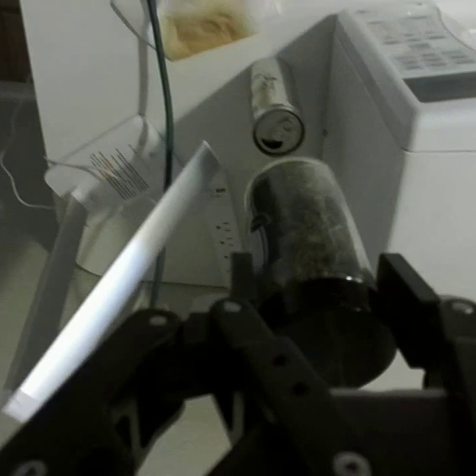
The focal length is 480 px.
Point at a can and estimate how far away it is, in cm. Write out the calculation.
Position in the image: (276, 113)
Edges: (252, 107), (298, 105)
Apparent size = sqrt((298 - 252)^2 + (107 - 105)^2) = 46 px
Physical size ≈ 4.6 cm
Depth = focal length * physical size / apparent size = 480 * 4.6 / 46 = 48.0 cm
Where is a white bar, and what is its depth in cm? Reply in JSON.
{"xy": [79, 338], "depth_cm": 42.0}
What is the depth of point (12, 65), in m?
1.296
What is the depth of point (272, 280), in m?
0.156
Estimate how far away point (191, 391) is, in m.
0.120
